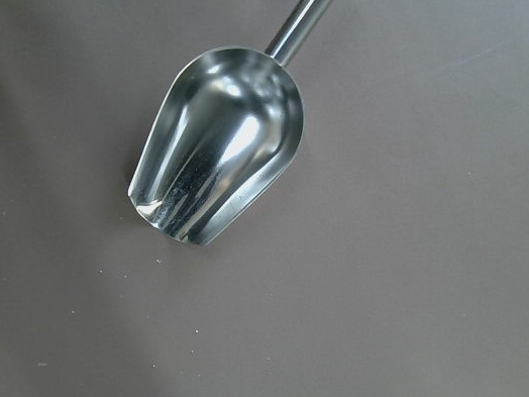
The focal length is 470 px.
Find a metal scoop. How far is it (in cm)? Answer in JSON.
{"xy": [227, 127], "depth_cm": 32.9}
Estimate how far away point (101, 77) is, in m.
0.347
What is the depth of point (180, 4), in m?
0.348
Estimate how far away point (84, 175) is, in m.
0.351
